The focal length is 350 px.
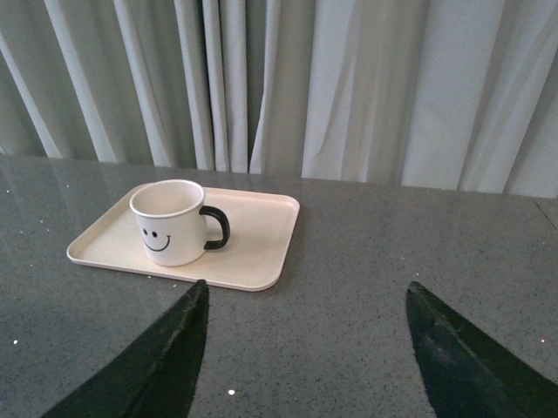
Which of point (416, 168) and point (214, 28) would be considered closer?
point (214, 28)

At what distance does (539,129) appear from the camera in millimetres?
556

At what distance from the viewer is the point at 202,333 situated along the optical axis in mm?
91

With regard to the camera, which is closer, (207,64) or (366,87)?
(366,87)

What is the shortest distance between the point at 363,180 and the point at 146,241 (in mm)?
414

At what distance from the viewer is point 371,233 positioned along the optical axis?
20.93 inches

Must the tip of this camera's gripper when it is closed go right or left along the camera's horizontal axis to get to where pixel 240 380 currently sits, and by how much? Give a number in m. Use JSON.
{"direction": "left", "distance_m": 0.045}

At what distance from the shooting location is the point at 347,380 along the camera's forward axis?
1.079ft

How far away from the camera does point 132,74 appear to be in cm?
65.7

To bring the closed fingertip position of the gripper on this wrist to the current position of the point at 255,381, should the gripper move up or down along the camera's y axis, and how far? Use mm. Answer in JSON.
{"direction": "down", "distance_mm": 138}

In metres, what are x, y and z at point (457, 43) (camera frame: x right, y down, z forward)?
(0.257, -0.244, 0.496)

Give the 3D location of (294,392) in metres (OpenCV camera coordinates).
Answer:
(0.014, 0.166, 0.319)

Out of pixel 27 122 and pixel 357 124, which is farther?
pixel 27 122

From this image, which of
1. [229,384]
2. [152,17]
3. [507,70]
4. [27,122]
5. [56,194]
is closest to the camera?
[229,384]

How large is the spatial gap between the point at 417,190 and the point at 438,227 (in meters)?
0.12

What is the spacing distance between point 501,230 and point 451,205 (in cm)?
9.0

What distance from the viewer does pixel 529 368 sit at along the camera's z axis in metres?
0.07

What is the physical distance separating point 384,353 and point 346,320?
0.05 meters

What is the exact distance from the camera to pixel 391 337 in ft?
1.21

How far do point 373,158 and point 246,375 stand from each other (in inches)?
17.79

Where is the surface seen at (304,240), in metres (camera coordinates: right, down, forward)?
(0.038, 0.041, 0.518)

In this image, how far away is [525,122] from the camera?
21.06 inches

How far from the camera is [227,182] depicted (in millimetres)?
683

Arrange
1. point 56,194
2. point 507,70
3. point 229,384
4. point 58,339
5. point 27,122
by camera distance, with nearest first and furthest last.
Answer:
point 229,384
point 58,339
point 507,70
point 56,194
point 27,122

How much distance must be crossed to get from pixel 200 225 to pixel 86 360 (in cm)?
19.3

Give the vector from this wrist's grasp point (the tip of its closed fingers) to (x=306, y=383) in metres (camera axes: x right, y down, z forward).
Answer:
(0.018, 0.139, 0.226)

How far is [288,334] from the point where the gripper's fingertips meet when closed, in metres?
0.29
